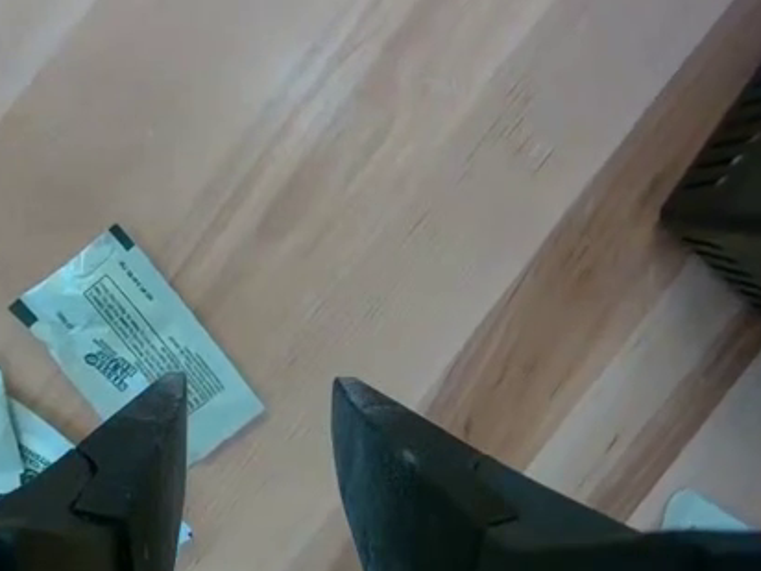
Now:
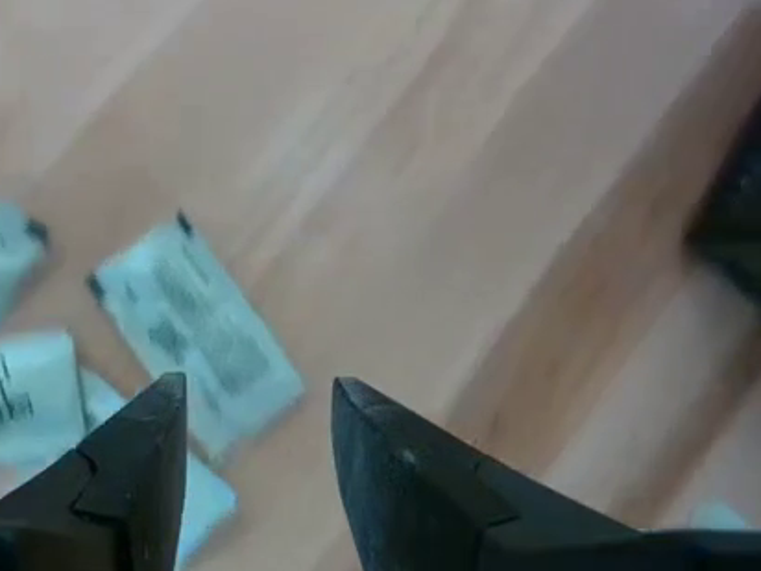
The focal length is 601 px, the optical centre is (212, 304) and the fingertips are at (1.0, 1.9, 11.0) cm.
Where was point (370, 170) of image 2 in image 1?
[334, 157]
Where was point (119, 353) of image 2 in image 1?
[54, 384]
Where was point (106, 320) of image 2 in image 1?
[37, 349]
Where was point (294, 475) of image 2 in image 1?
[255, 493]
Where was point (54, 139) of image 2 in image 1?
out of view
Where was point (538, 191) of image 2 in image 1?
[521, 178]
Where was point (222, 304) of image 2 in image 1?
[167, 323]
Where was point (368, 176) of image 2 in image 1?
[333, 163]
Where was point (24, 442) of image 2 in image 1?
out of view
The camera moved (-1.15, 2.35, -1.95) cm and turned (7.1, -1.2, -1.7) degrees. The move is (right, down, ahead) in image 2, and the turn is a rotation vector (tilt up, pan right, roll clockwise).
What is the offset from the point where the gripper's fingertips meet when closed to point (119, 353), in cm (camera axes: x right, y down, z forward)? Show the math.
Same point in image 1: (54, 384)
Lens distortion: small
Corrected for the turn = (54, 384) rotated by (-7.1, 1.2, 1.7) degrees = (60, 456)
Shift in y = 456 − 353 = 103 px
Pixels from centre = 456 − 304 = 152 px
Depth = (focal length × move down − pixels from centre × move ahead) / shift = (601 × 2.35 − 152 × (-1.95)) / 103 = (1412.35 − (-296.4)) / 103 = 1708.75 / 103 = 16.6 cm
Right of the camera = (x − centre x) × depth / focal length = (119 − 212) × 16.6 / 601 = -2.6 cm
Down from the camera = (y − centre y) × depth / focal length = (353 − 304) × 16.6 / 601 = 1.4 cm
From the fingertips = (right, down, depth) − fingertips = (-2.6, 1.4, 16.6) − (1.0, 1.9, 11.0) = (-3.6, -0.5, 5.6) cm
Between the fingers? no
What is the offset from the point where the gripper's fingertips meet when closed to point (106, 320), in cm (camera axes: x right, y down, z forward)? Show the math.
Same point in image 1: (37, 349)
Lens distortion: small
Corrected for the turn = (37, 349) rotated by (-7.1, 1.2, 1.7) degrees = (45, 419)
Shift in y = 419 − 320 = 99 px
Pixels from centre = 419 − 304 = 115 px
Depth = (focal length × move down − pixels from centre × move ahead) / shift = (601 × 2.35 − 115 × (-1.95)) / 99 = (1412.35 − (-224.25)) / 99 = 1636.6 / 99 = 16.5 cm
Right of the camera = (x − centre x) × depth / focal length = (106 − 212) × 16.5 / 601 = -2.9 cm
Down from the camera = (y − centre y) × depth / focal length = (320 − 304) × 16.5 / 601 = 0.4 cm
From the fingertips = (right, down, depth) − fingertips = (-2.9, 0.4, 16.5) − (1.0, 1.9, 11.0) = (-3.9, -1.5, 5.5) cm
Between the fingers? no
